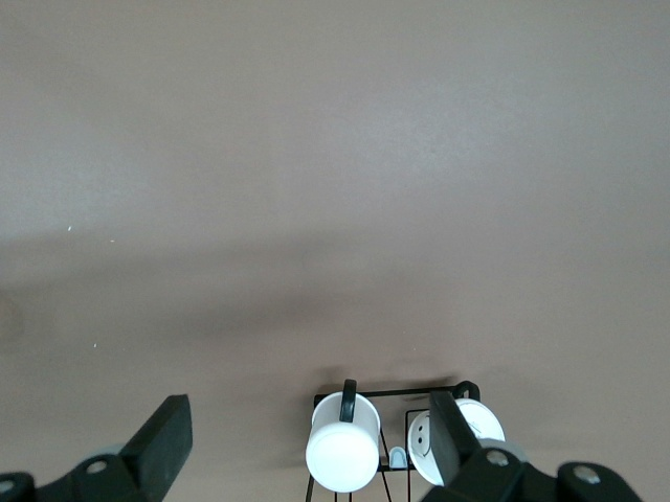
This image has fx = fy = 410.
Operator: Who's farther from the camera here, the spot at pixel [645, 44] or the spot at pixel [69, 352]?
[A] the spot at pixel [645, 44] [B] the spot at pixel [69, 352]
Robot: [B] the spot at pixel [69, 352]
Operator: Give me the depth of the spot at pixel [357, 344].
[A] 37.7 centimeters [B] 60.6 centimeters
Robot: [B] 60.6 centimeters
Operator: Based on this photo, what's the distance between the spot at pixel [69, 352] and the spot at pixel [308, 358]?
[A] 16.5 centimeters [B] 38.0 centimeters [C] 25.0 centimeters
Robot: [B] 38.0 centimeters
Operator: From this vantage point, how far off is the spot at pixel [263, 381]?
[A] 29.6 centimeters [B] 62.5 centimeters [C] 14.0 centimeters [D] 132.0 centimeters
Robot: [B] 62.5 centimeters
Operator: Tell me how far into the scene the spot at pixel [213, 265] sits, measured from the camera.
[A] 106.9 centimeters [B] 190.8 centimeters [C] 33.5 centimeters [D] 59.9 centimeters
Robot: [D] 59.9 centimeters
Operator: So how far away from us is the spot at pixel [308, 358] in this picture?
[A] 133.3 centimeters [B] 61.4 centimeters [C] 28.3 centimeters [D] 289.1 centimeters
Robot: [B] 61.4 centimeters
